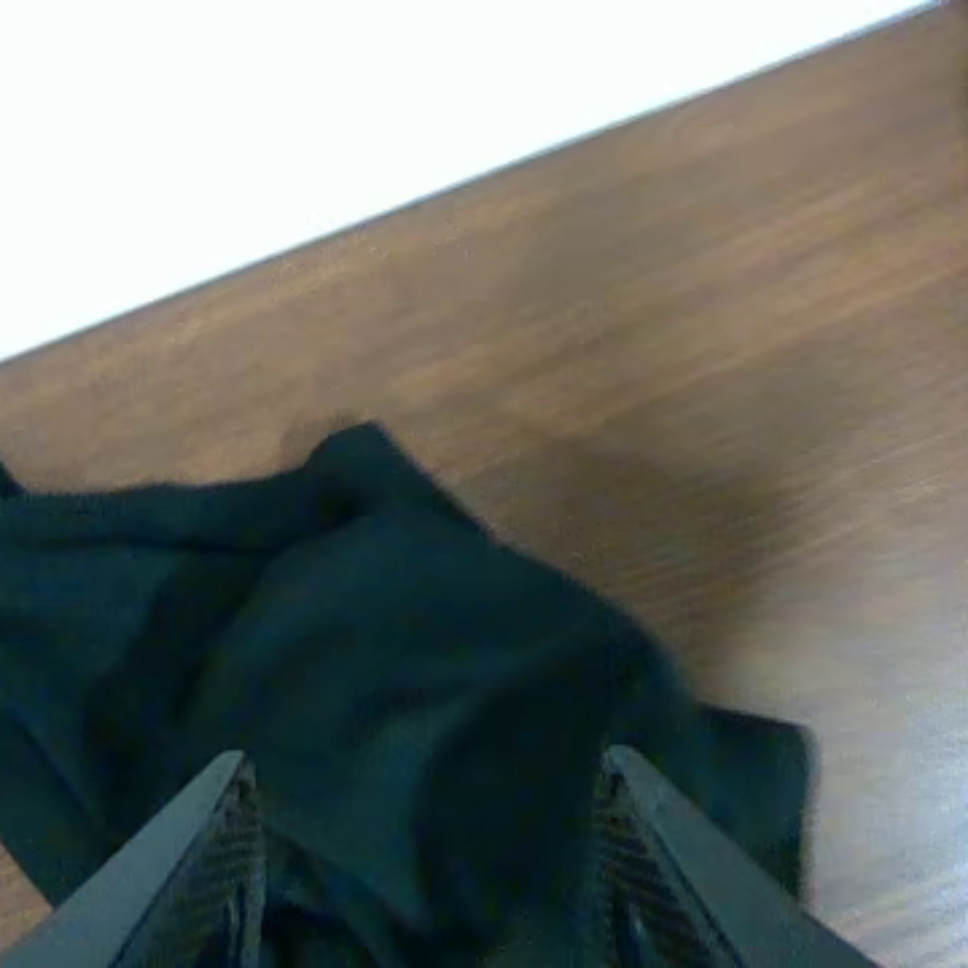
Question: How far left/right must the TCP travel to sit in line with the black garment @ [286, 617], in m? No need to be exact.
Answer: Measured left/right from the fingertips, the black garment @ [286, 617] sits 0.06 metres to the left.

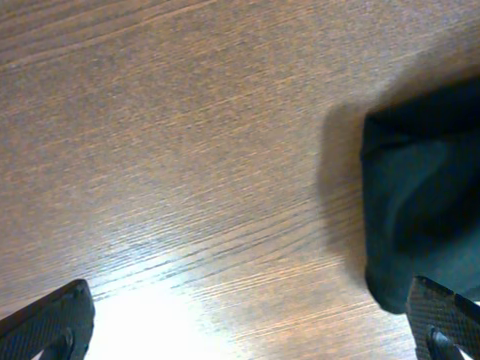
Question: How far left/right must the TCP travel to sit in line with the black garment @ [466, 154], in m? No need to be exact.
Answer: Measured left/right from the fingertips, the black garment @ [466, 154] sits 0.13 metres to the right.

